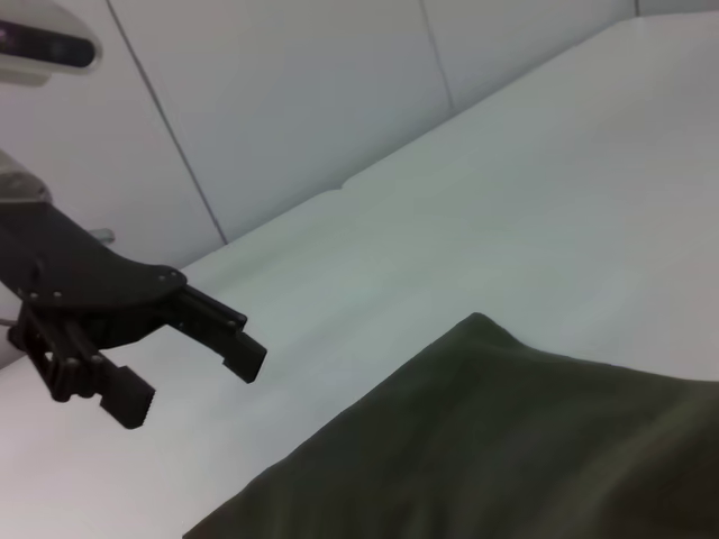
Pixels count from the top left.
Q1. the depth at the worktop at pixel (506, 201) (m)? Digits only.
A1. 0.669

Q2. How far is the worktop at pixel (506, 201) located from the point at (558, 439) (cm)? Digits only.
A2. 33.5

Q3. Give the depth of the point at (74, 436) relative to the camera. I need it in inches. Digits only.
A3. 21.9

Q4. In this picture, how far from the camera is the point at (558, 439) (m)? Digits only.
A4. 0.377

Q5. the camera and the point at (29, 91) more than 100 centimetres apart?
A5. No.

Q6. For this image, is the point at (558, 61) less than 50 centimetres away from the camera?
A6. No.

